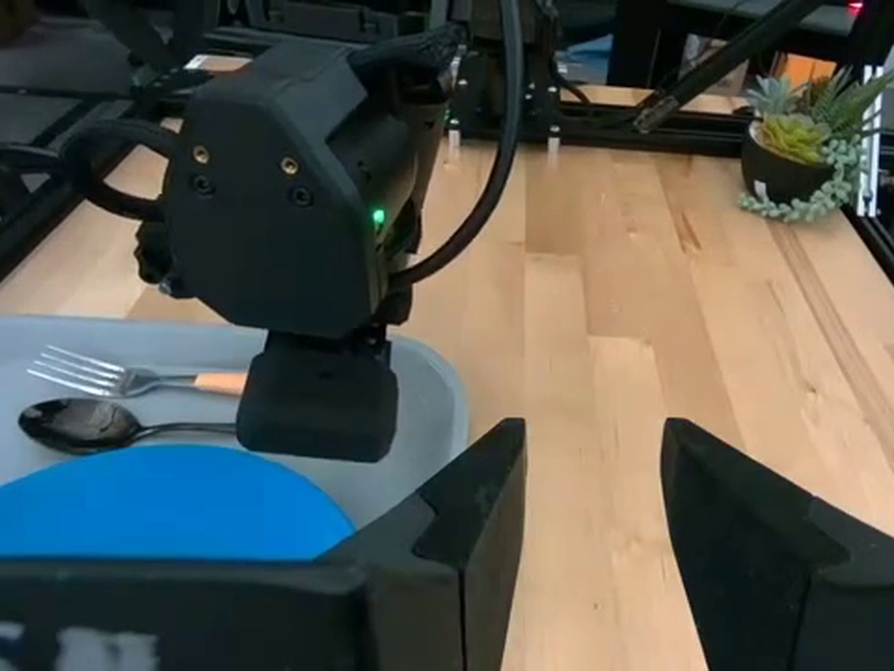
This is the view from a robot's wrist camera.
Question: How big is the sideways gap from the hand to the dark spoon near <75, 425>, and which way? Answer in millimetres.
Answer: 275 to the left

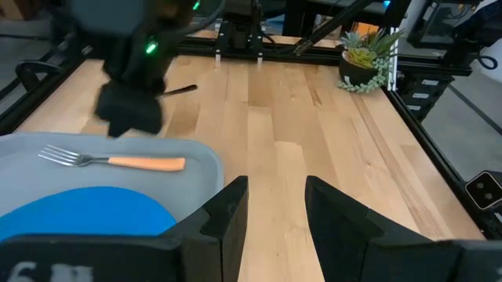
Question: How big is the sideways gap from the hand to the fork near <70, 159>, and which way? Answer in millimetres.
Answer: 289 to the left

